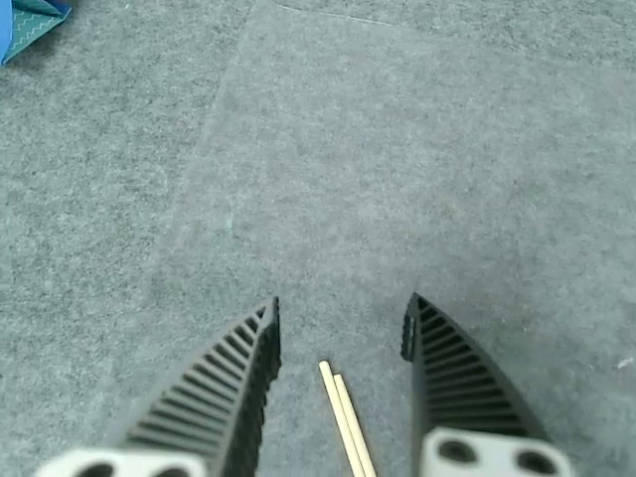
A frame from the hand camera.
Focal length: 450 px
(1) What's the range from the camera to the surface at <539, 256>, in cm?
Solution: 28 cm.
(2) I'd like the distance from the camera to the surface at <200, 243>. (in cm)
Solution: 29 cm.
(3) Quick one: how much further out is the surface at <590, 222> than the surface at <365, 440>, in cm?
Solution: 4 cm.
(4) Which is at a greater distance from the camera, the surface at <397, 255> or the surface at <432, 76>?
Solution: The surface at <432, 76>.
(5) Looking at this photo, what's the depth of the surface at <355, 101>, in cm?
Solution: 33 cm.
